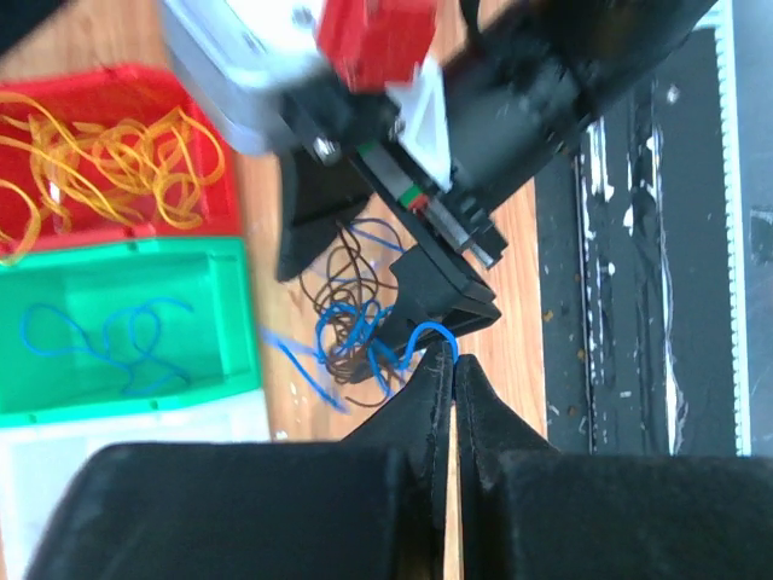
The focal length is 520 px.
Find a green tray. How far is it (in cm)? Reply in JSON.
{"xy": [185, 272], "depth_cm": 43.7}
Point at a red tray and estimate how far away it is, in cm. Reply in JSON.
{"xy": [132, 91], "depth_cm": 37.6}
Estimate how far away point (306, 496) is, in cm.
3.2
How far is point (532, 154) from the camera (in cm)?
19.5
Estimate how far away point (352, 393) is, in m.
0.439
